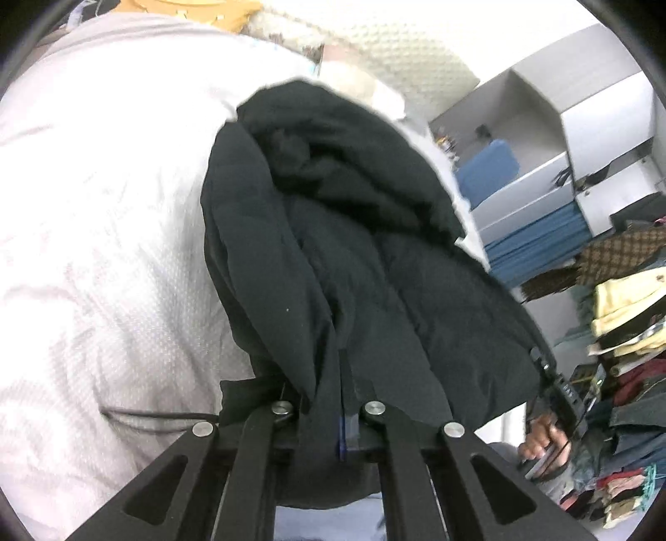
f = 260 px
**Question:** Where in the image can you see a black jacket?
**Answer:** column 333, row 232

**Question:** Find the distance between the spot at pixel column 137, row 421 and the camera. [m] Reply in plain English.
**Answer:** Seen from the camera, the spot at pixel column 137, row 421 lies at a depth of 0.158 meters.

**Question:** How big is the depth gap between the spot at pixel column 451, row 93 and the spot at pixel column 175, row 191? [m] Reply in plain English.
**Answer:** Behind the spot at pixel column 175, row 191, at a greater camera distance, sits the spot at pixel column 451, row 93, by 0.692 meters.

